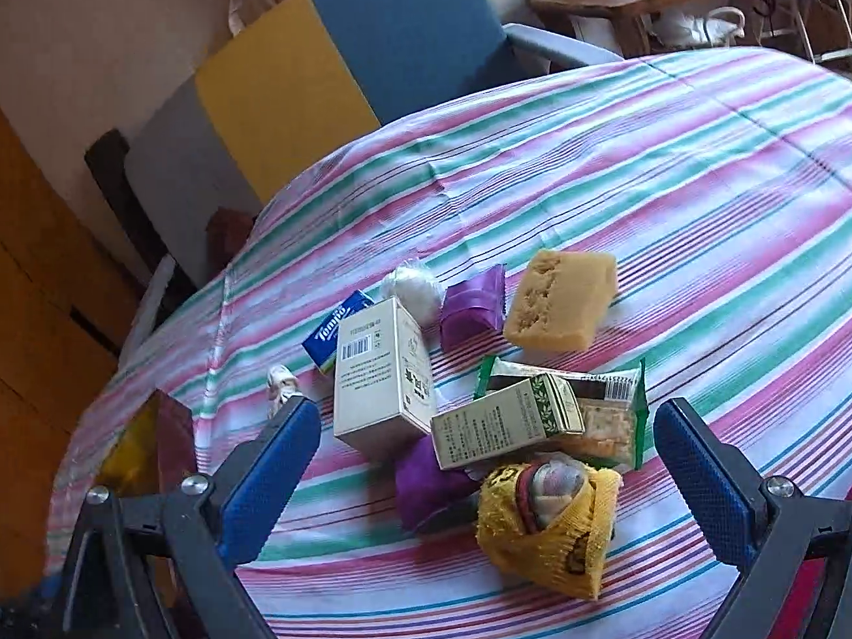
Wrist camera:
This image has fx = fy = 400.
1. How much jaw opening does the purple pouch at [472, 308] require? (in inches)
My estimate is 2.0 in.
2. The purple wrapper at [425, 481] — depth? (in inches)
The camera is 7.7 in from the purple wrapper at [425, 481].
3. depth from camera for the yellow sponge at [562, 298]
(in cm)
Around 24.8 cm.
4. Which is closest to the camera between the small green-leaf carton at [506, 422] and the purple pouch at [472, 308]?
The small green-leaf carton is closer.
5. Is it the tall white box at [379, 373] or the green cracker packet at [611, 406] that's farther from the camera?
It would be the tall white box.
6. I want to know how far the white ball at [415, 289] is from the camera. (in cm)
Roughly 31.0 cm.
